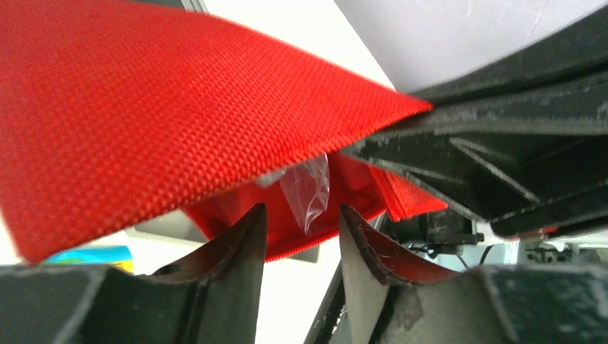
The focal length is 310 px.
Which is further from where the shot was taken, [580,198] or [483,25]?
[483,25]

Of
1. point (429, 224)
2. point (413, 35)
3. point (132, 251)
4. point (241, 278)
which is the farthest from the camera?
point (413, 35)

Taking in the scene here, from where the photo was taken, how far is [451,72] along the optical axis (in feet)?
2.069

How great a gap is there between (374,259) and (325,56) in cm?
49.0

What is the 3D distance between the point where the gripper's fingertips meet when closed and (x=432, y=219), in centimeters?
36.8

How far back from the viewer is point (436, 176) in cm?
12.6

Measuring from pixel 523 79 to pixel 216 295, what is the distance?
0.355ft

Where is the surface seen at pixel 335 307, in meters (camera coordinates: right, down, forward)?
(0.043, 0.197, 0.456)

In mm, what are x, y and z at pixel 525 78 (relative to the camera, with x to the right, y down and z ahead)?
(69, -30, 97)

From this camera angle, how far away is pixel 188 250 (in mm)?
328

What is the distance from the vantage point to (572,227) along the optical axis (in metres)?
0.121

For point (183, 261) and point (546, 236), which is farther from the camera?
point (546, 236)

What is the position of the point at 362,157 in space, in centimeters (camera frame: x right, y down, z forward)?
(2.0, -0.6, 11.0)

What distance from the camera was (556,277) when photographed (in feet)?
0.108

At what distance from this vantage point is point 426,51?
61.8 cm

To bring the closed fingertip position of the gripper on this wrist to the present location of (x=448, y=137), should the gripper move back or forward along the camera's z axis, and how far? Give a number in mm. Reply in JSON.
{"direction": "back", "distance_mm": 46}

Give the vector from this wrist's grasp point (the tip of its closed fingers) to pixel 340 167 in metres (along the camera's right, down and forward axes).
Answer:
(0.019, -0.021, 0.008)

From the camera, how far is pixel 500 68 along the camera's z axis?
10.1 cm

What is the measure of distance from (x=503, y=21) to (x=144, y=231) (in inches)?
24.64

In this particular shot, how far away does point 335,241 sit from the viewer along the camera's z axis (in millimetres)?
471

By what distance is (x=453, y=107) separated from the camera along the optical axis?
0.328 feet

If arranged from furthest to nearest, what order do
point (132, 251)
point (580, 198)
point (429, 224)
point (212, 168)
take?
point (429, 224), point (132, 251), point (580, 198), point (212, 168)

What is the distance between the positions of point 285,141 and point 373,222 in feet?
1.606

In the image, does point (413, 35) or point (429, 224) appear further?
point (413, 35)

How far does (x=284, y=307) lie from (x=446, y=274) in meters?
0.371

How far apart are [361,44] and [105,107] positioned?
593mm

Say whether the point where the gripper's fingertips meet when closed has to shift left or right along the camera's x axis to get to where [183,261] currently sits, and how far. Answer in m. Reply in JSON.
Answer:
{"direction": "left", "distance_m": 0.031}
